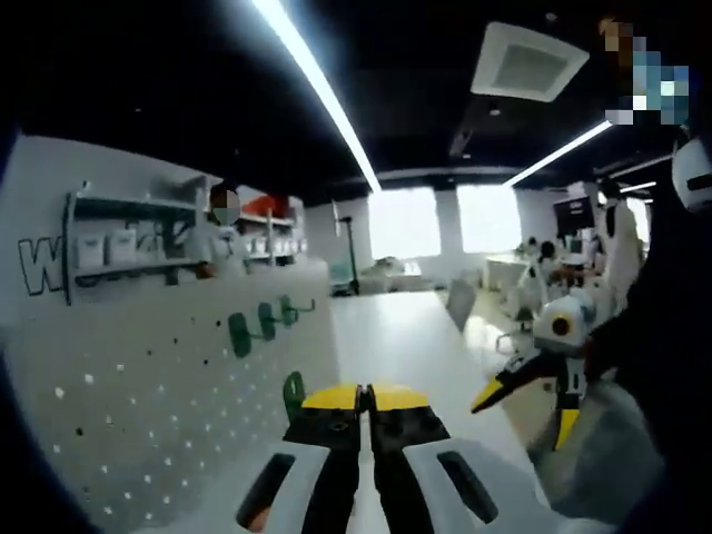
Q1. How far away does the surface at <224, 325> sit from the point where this was shot in m? Number only.
A1. 0.18

Q2. Check whether the surface at <393, 270> lies at a greater depth than the surface at <381, 187>. True or false?
A2. false

Q3. What's farther from the viewpoint: the surface at <176, 220> or the surface at <462, 432>?
A3. surface at <176, 220>

Q4. which of the surface at <313, 256> and the surface at <240, 323> does the camera see from farther away
A4. surface at <313, 256>

